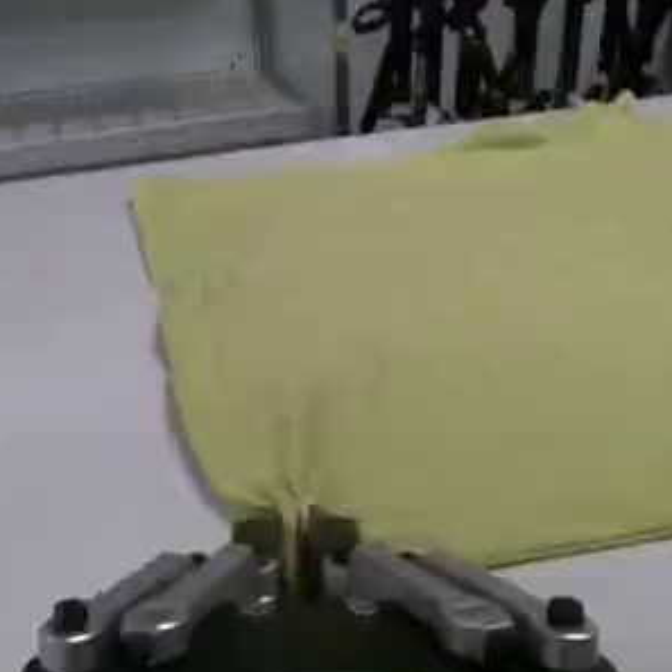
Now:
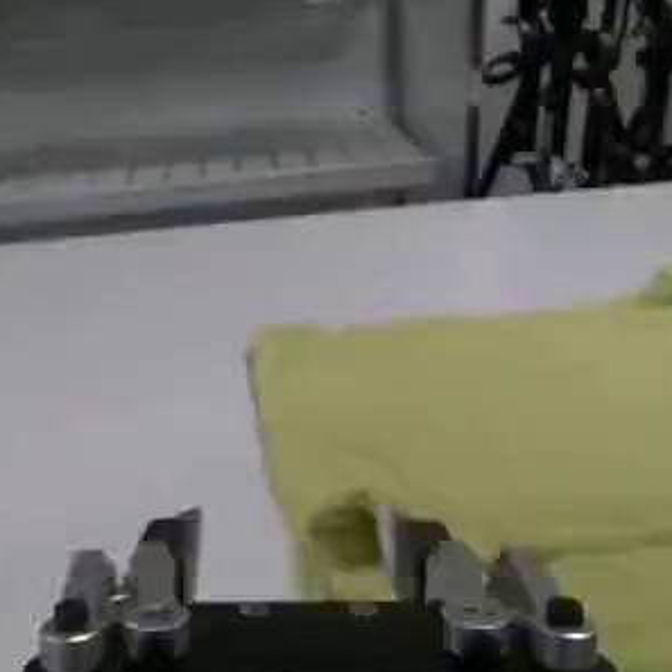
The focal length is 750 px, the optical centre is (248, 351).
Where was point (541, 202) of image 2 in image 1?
[411, 133]
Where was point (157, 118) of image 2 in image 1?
[8, 79]
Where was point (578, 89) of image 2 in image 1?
[449, 31]
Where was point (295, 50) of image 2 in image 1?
[154, 1]
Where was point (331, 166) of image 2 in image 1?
[197, 120]
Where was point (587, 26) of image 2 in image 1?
out of view
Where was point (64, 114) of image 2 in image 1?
out of view
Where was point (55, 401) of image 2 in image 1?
out of view
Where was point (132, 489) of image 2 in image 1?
out of view
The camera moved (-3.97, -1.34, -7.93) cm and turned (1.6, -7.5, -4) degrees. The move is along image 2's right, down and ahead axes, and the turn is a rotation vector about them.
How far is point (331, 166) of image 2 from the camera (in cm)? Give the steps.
In image 1: (197, 120)
Lens distortion: small
With the camera's turn undone = (197, 120) rotated by (-1.6, 7.5, 4) degrees = (311, 143)
Disparity in y = 143 - 166 = -23 px
Pixels from centre = 143 - 351 = -208 px
Depth = (focal length × move down - pixels from centre × move ahead) / disparity = (750 × (-1.34) - (-208) × (-7.93)) / (-23) = (-1005 - 1649.44) / (-23) = -2654.44 / (-23) = 115.4 cm
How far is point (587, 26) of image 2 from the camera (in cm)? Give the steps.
In image 1: out of view, so can't triangulate
Depth ≈ 116.8 cm
